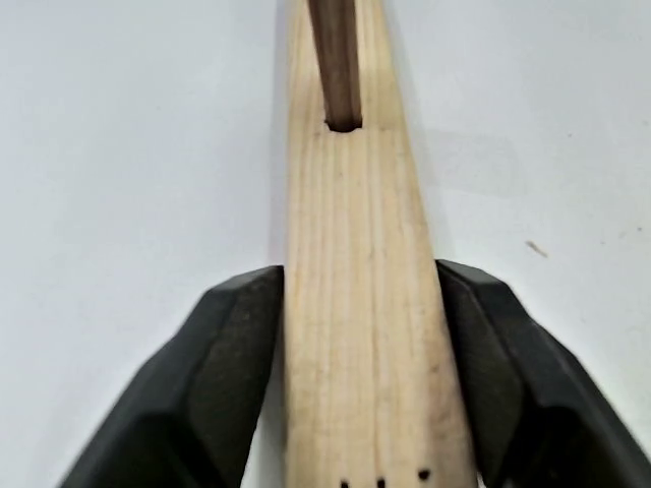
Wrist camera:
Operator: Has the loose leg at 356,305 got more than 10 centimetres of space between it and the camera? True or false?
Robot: False
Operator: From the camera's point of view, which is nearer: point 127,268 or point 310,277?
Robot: point 310,277
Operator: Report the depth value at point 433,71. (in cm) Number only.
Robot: 13.5
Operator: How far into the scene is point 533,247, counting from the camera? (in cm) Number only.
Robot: 10.6
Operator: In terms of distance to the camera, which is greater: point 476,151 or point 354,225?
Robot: point 476,151
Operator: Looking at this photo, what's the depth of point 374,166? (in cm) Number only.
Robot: 9.2
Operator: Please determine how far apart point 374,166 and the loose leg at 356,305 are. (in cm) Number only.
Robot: 4.3
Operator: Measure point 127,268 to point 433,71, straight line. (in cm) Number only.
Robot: 14.7
